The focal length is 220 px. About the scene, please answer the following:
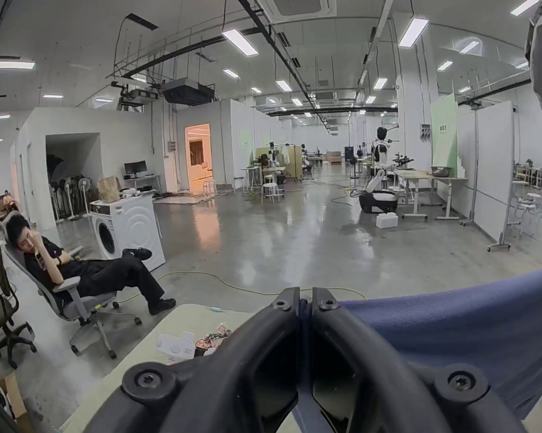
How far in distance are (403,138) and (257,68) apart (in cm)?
493.8

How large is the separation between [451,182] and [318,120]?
4.718 m

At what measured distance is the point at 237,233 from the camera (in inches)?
135.34

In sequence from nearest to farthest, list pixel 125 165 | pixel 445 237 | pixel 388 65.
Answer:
pixel 445 237, pixel 388 65, pixel 125 165

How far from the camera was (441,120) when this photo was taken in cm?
284.8

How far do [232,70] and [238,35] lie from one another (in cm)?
350.6

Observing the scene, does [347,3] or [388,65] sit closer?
[347,3]

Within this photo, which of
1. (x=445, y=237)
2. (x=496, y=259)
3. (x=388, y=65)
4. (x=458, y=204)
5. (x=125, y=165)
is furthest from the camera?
(x=125, y=165)

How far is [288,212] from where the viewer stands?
4349mm

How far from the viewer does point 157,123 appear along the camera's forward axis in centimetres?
621.8

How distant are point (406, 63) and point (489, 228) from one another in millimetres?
4688

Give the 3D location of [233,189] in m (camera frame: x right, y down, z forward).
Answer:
(-1.151, -0.820, 6.718)

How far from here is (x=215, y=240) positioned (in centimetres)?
319.1

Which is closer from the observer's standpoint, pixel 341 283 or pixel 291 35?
pixel 341 283

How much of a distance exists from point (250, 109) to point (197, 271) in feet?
20.542

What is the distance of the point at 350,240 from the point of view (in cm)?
276.5

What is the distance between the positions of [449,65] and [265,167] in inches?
251.73

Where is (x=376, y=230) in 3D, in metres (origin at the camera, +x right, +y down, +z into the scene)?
(1.514, 0.232, 2.941)

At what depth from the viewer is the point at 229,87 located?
6.595m

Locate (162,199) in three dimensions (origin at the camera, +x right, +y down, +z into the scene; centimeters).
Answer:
(-341.4, -45.3, 646.1)

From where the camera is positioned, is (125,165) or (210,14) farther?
(125,165)

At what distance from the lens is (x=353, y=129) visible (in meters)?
6.235

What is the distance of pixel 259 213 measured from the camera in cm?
443.3
